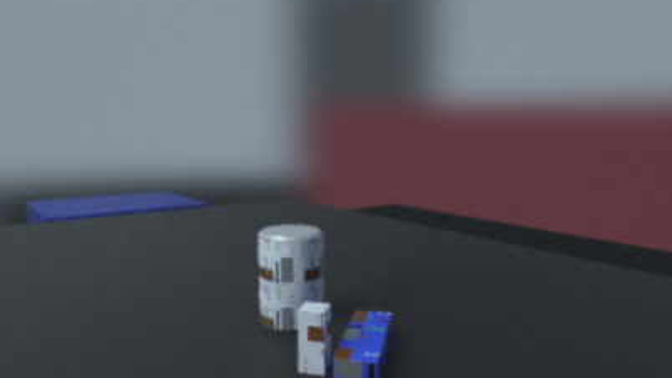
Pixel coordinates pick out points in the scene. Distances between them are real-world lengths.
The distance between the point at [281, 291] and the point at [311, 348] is 10.4 cm.
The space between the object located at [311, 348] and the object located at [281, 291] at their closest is 7.0 cm.
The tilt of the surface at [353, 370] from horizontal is 89°.
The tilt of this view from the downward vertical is 83°.
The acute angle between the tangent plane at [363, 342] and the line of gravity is 90°.
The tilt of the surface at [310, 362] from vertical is 0°.
